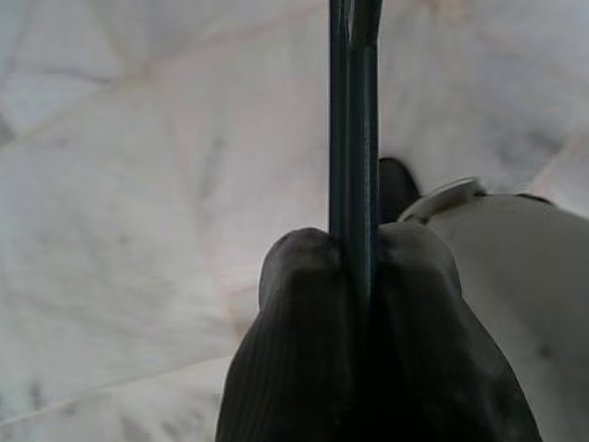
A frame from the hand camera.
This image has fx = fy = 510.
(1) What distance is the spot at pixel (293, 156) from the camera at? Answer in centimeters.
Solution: 63.9
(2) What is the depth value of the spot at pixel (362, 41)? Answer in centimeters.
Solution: 7.5
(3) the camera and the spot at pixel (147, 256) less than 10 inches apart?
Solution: no
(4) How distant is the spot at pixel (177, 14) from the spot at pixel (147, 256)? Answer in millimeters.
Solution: 321
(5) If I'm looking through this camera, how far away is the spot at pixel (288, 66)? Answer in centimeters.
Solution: 62.2
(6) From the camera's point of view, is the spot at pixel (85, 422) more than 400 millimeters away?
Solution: yes
